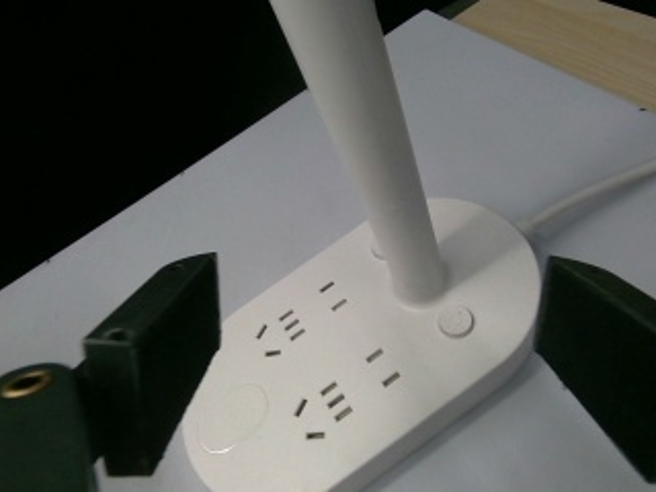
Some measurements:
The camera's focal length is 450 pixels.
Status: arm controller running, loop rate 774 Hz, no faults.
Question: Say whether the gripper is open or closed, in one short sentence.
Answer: The gripper is open.

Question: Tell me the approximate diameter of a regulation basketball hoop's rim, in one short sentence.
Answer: A regulation basketball rim is about 46 centimetres (18 inches) across.

Question: Quick one: depth of the small round button at pixel (456, 320)?
Answer: 188 millimeters

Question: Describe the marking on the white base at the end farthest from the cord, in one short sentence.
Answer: There is a faint circular outline on the base.

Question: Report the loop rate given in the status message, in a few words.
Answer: 774 Hz

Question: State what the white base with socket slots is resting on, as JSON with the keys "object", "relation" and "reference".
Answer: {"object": "white base with socket slots", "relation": "on", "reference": "pale flat surface"}

